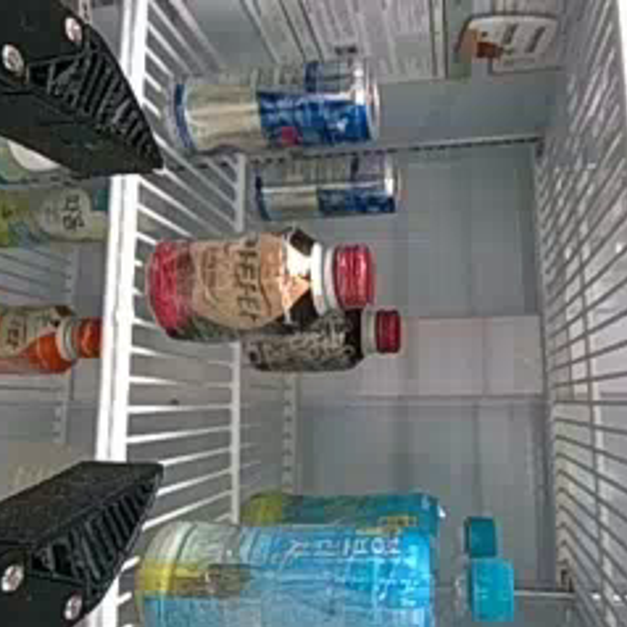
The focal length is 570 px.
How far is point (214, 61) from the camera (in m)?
0.454
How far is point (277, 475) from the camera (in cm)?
59.9
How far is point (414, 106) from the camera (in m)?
0.550
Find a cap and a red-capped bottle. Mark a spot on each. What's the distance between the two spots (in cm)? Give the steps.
Cap: pixel (493, 572), depth ≈ 30.7 cm
Red-capped bottle: pixel (259, 283), depth ≈ 31.7 cm
Offset across the image ≈ 20.2 cm
Depth offset = 31.7 − 30.7 = 1.0 cm
Distance = √(offset across the image² + depth offset²) = √(20.2² + 1.0²) = 20.2 cm
